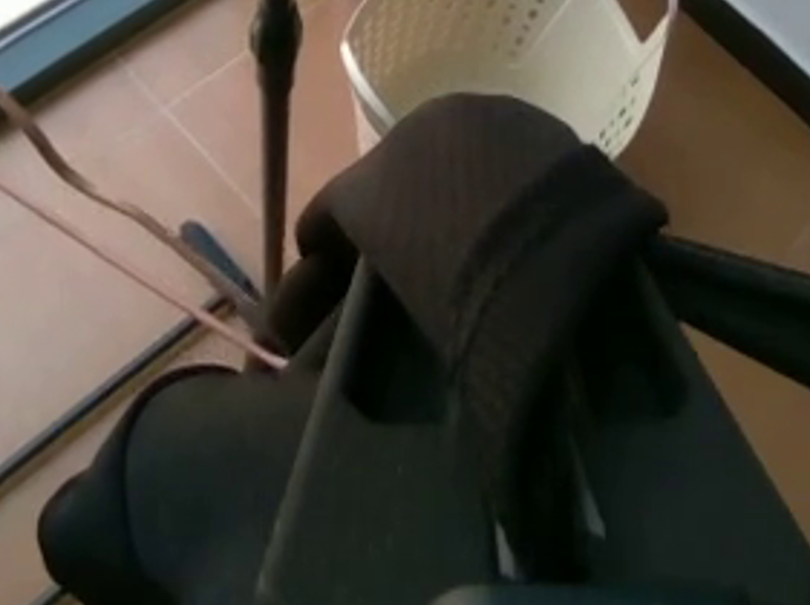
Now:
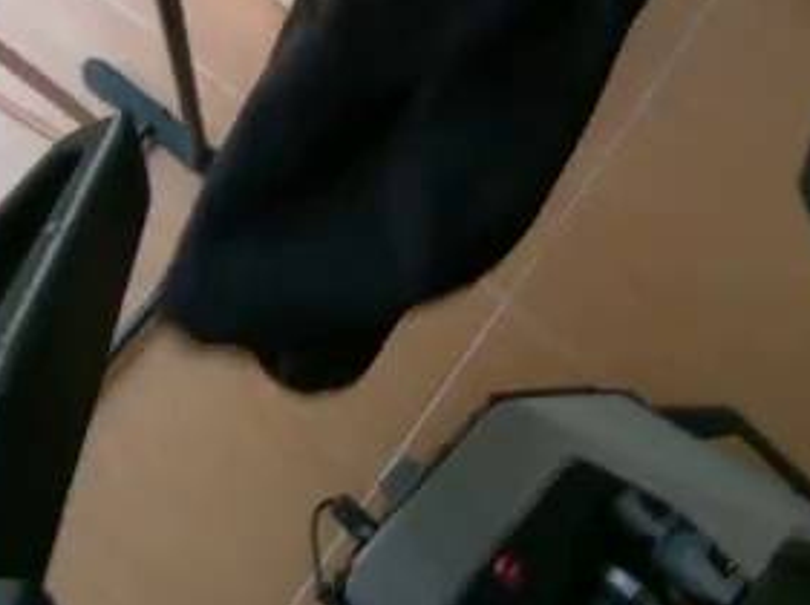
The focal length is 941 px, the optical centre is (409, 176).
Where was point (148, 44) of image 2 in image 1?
[246, 216]
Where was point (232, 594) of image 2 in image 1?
out of view
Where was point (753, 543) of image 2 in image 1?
out of view
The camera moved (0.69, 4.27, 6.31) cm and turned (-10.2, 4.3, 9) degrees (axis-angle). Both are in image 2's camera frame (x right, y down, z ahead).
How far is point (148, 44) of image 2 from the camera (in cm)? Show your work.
Match in image 1: (246, 216)
Lens distortion: small
Corrected for the turn = (246, 216) rotated by (10.2, -4.3, -9) degrees = (166, 79)
Shift in y = 79 − 44 = 35 px
Pixels from centre = 79 − 176 = -97 px
Depth = (focal length × move down − pixels from centre × move ahead) / shift = (941 × 4.27 − (-97) × 6.31) / 35 = (4018.07 − (-612.07)) / 35 = 4630.14 / 35 = 132.3 cm
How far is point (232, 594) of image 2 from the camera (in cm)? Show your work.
Match in image 1: out of view, so can't triangulate
Depth ≈ 113.4 cm
